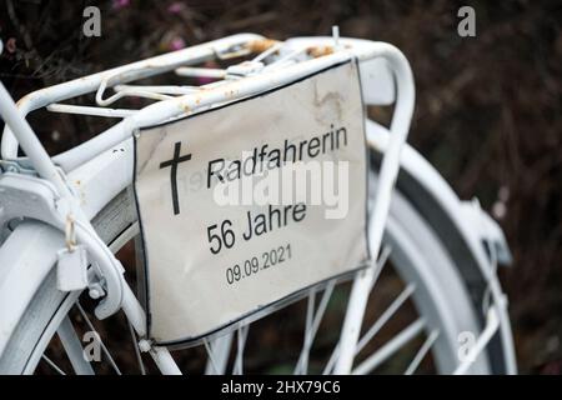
[request] How far is the black cross symbol from where the picture was taken? A rough figure will do.
[reply] ~1.5 metres
[request] From the camera's viewpoint, is the point at (240, 14) closer in than the point at (340, 180)? Yes or no?
[reply] no
[request] What's the camera depth reading for the point at (272, 295)? A rough figure will do.
[reply] ~1.6 metres
[request] the depth at the laminated sign seen at (252, 203)? A rough figure will do.
[reply] ~1.6 metres
[request] What's the depth to the point at (349, 145)? A rough figure will do.
[reply] ~1.7 metres
